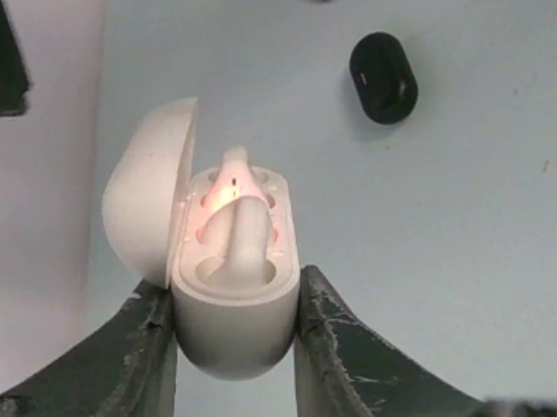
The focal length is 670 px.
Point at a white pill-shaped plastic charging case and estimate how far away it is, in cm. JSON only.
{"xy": [203, 235], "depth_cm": 12.7}
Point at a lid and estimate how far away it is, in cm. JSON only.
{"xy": [151, 173], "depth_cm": 12.9}
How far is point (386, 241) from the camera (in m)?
0.433
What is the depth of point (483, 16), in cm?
41.6
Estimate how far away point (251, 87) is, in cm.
55.5
